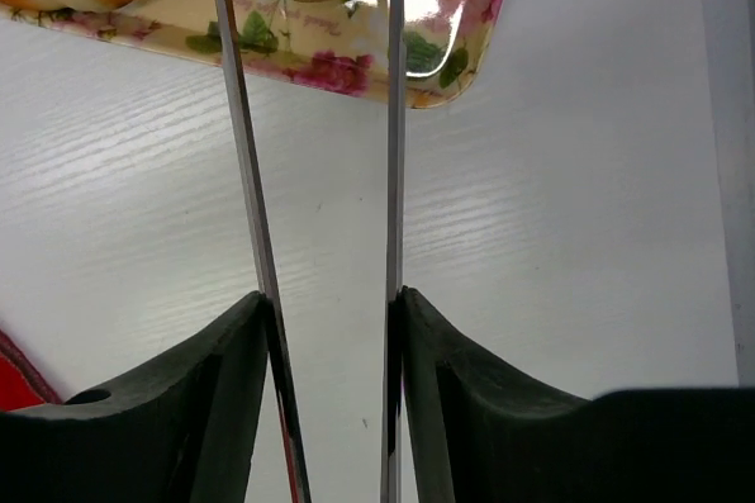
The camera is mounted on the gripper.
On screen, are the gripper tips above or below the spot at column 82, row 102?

below

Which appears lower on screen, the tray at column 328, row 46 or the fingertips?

the fingertips

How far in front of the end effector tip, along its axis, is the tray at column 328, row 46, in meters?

about 0.108 meters

